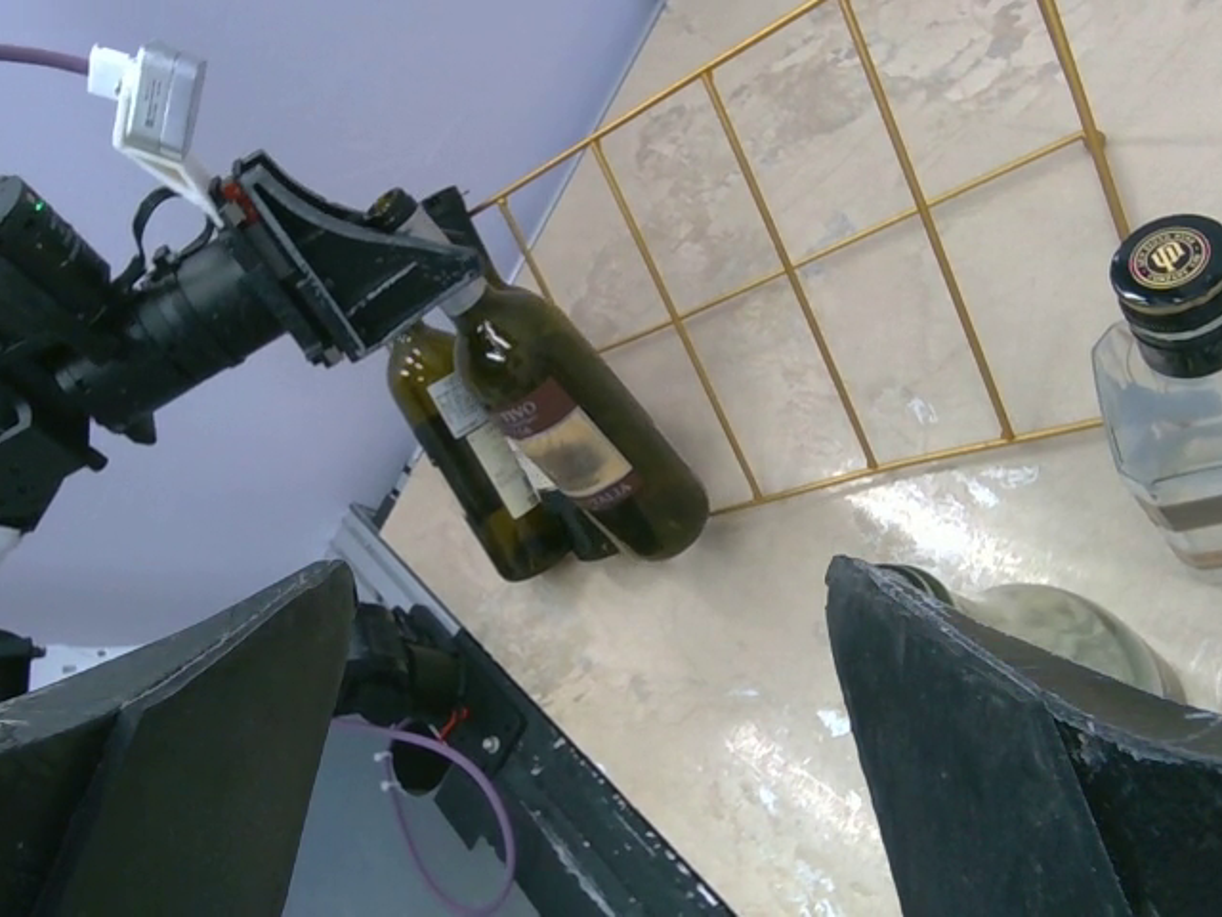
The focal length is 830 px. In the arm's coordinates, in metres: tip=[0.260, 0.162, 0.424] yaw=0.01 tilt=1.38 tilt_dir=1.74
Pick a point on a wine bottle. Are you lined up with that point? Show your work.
Wine bottle: at (568, 411)
Spot straight below the gripper: (1103, 817)
Gap right in the picture ~ -0.178 m
Gap up in the picture ~ 0.215 m
Picture right, in the arm's axes = (cos(yaw), sin(yaw)) = (cos(0.01), sin(0.01)) = (1.000, 0.010)
Picture up, in the arm's axes = (-sin(yaw), cos(yaw)) = (-0.010, 1.000)
Move = gap right * picture right + gap up * picture up = -0.178 * (1.000, 0.010) + 0.215 * (-0.010, 1.000) = (-0.180, 0.213) m
New position = tip + move = (0.260, 0.162) + (-0.180, 0.213) = (0.080, 0.375) m
Length of the move = sqrt((-0.180)**2 + 0.213**2) = 0.279 m
Lined up (within 0.02 m)? 0.279 >= 0.02, so no
